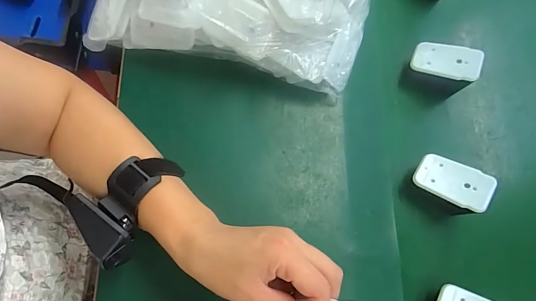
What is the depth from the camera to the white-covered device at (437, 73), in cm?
37.3
